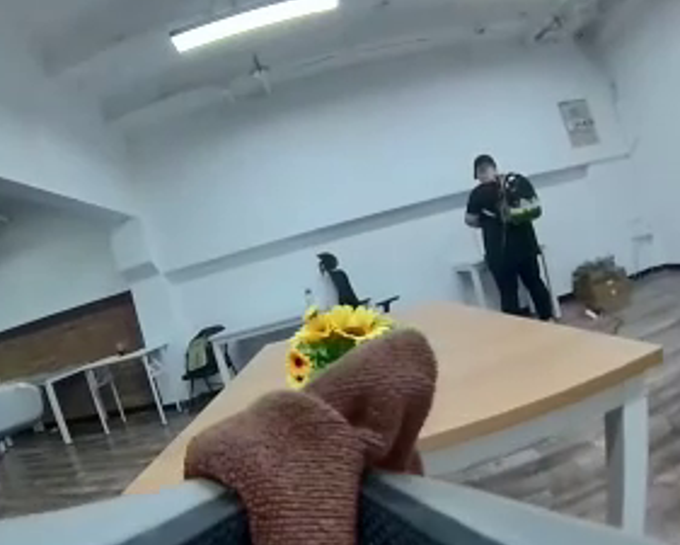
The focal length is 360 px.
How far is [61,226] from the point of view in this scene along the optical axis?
3.577 metres

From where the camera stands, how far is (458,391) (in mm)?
563

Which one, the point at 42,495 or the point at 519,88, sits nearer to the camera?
the point at 42,495

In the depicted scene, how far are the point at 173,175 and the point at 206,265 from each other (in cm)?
102.3

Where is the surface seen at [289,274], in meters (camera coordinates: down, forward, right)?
(0.025, 3.763, -0.527)

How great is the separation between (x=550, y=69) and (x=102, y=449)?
239.33 inches

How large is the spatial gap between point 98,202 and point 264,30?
85.19 inches

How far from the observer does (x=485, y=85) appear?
3.662 m

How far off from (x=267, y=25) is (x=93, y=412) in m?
4.485

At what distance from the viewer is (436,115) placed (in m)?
3.662

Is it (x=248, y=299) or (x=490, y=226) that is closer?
(x=490, y=226)

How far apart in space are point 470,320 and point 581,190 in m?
3.691

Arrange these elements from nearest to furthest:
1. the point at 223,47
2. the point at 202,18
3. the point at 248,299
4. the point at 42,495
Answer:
the point at 42,495 → the point at 202,18 → the point at 223,47 → the point at 248,299

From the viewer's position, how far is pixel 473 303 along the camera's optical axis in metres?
3.765

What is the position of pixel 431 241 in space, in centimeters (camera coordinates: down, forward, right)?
(-32.9, 376.3, 96.0)

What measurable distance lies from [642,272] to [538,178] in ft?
5.811

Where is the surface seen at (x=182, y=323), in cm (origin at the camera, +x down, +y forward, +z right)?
(54.4, 369.5, -168.6)

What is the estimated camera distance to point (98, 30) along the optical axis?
90.24 inches

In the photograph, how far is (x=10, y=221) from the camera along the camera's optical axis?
352.6cm

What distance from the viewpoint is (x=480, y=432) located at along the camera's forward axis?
1.450 feet

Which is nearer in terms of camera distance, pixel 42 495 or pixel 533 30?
pixel 42 495

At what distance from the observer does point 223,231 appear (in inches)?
143.00

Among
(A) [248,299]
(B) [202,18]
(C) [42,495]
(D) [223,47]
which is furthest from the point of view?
(A) [248,299]
